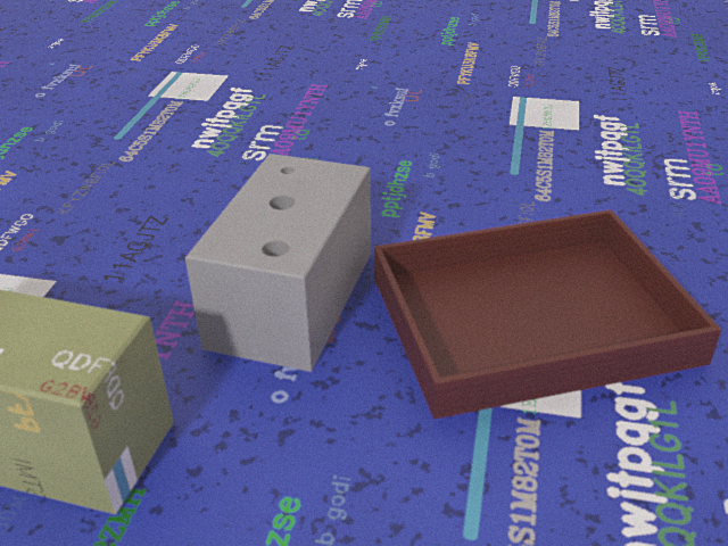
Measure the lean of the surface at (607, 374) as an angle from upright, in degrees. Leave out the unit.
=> 0
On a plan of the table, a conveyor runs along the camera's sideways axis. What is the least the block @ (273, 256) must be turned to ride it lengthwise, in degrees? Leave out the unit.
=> 73
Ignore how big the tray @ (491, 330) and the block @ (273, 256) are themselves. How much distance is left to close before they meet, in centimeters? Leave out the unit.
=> 0.5
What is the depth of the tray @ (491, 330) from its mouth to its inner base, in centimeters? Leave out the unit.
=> 1.2
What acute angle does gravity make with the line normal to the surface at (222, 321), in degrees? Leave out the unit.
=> 90
